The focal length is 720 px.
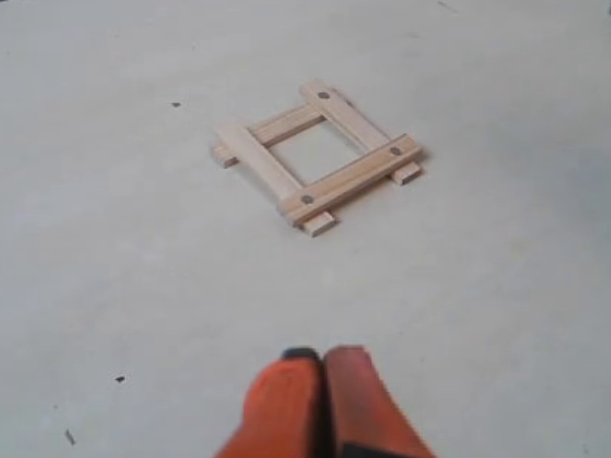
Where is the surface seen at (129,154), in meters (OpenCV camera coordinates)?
(-0.118, -0.050, 0.487)

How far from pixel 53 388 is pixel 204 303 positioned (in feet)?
0.289

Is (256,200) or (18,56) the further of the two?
(18,56)

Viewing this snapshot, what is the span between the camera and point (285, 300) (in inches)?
16.13

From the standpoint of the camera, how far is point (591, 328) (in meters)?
0.404

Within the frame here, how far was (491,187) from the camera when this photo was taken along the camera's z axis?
0.477m

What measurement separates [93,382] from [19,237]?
11.4 centimetres

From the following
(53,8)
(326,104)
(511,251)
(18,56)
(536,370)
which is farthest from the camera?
(53,8)

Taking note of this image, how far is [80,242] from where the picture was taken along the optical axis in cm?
43.3

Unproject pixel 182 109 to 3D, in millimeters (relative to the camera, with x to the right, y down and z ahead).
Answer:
(-88, -86, 521)

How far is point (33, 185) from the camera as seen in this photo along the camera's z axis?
0.463m

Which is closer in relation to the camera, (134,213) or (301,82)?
(134,213)

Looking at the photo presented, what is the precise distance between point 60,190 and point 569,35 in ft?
1.395

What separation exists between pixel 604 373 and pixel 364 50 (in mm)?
313

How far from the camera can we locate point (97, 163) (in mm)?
479

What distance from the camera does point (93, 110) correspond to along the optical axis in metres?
0.516

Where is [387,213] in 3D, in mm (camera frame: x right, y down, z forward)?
(52, -10, 458)

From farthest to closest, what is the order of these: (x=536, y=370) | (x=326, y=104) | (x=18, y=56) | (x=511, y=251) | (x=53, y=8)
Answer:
(x=53, y=8), (x=18, y=56), (x=326, y=104), (x=511, y=251), (x=536, y=370)

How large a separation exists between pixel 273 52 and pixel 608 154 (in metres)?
0.263

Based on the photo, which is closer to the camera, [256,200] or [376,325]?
[376,325]

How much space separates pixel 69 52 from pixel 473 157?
0.318 m

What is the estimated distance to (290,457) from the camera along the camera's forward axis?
0.274 ft

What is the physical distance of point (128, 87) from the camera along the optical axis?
1.756ft
